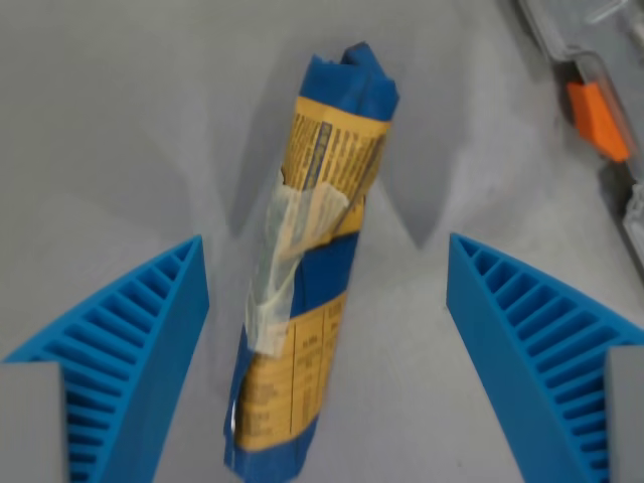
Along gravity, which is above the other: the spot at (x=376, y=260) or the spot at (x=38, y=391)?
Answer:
The spot at (x=38, y=391) is higher.
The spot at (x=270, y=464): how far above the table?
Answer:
Its height is 3.3 centimetres.
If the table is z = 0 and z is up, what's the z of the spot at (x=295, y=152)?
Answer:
It's 2.9 centimetres up.
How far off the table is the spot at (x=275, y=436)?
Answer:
It's 3.3 centimetres up.
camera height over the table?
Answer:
It's 20.4 centimetres up.
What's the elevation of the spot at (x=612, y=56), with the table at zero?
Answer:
Its height is 1.8 centimetres.
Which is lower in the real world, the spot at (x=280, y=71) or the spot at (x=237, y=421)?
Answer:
The spot at (x=280, y=71) is lower.
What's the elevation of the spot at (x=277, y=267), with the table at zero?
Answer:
It's 3.3 centimetres up.
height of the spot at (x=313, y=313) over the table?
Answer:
Its height is 2.6 centimetres.
